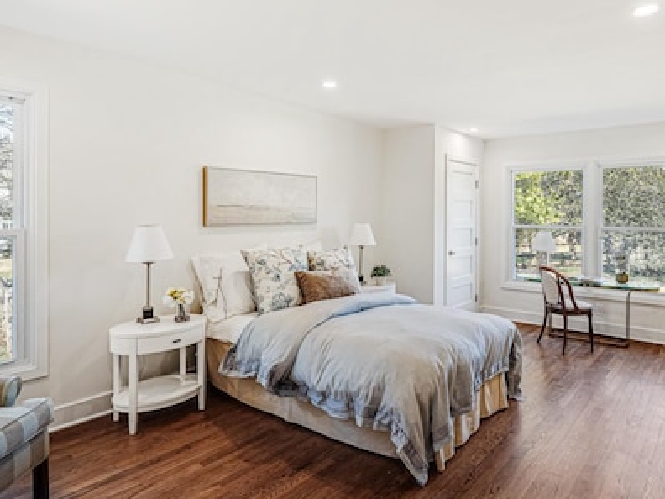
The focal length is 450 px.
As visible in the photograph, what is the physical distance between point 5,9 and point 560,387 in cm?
445

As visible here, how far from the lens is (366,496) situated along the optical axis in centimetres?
230

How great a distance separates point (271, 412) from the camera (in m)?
3.20

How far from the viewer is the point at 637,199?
15.5 feet

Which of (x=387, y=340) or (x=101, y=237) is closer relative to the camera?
(x=387, y=340)

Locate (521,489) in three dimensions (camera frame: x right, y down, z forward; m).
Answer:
(0.97, 1.20, 2.28)

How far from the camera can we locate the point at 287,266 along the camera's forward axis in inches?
146

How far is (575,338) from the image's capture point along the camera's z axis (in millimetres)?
4902

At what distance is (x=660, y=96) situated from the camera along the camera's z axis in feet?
11.6

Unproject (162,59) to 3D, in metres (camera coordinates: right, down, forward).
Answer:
(-1.20, -1.37, 3.24)

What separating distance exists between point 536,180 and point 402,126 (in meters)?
1.91

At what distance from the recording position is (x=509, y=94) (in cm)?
372

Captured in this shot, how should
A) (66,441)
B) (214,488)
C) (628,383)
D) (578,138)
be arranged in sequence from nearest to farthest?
(214,488) < (66,441) < (628,383) < (578,138)

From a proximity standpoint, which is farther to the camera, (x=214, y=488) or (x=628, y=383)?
(x=628, y=383)

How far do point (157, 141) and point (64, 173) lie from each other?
0.66 meters

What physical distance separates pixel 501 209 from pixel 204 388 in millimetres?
4276

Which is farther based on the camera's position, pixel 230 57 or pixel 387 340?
pixel 230 57

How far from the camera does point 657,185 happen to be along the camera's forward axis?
460 cm

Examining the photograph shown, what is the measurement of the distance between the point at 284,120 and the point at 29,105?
202cm

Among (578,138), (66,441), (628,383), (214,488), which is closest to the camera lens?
(214,488)

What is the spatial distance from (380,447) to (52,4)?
2.96 metres

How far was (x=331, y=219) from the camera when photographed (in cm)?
484

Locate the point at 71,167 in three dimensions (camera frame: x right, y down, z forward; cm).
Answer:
(-166, -54, 303)
